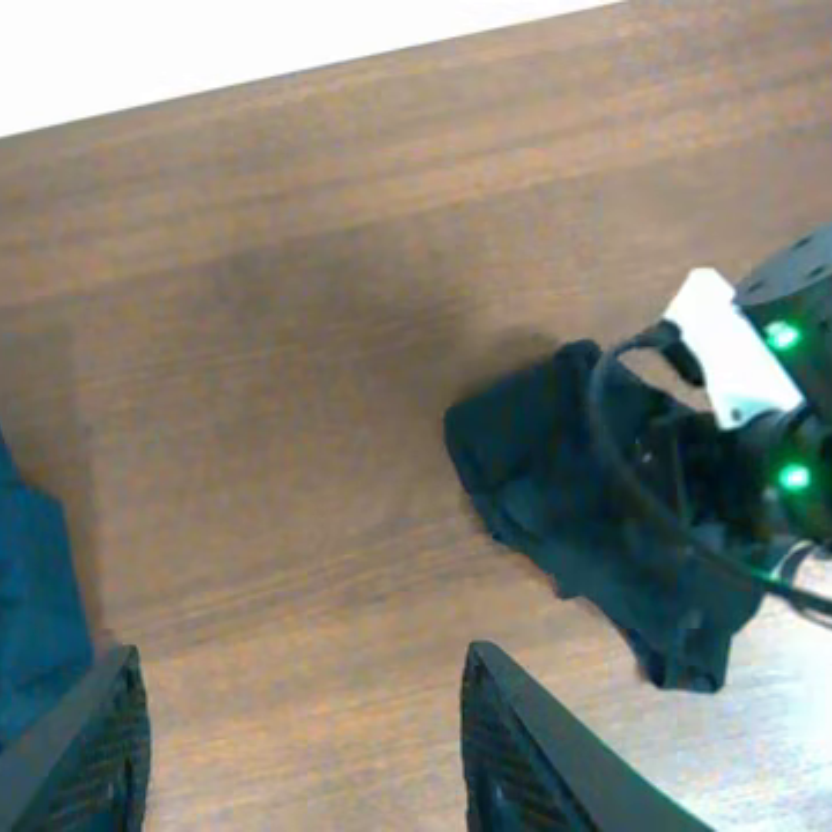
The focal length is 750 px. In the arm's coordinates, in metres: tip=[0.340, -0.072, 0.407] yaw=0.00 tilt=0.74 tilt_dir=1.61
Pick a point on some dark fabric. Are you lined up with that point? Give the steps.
Dark fabric: at (546, 504)
Spot straight below the gripper: (328, 642)
Error right in the picture ≈ 0.139 m
Error up in the picture ≈ 0.086 m
Picture right, in the arm's axes = (cos(yaw), sin(yaw)) = (cos(0.00), sin(0.00)) = (1.000, 0.000)
Picture up, in the arm's axes = (-sin(yaw), cos(yaw)) = (0.000, 1.000)
Move = error right * picture right + error up * picture up = 0.139 * (1.000, 0.000) + 0.086 * (0.000, 1.000) = (0.139, 0.086) m
Goal = tip + move = (0.340, -0.072) + (0.139, 0.086) = (0.479, 0.014) m
Length of the move = sqrt(0.139^2 + 0.086^2) = 0.163 m
Lined up (within 0.02 m)? 0.163 >= 0.02, so no
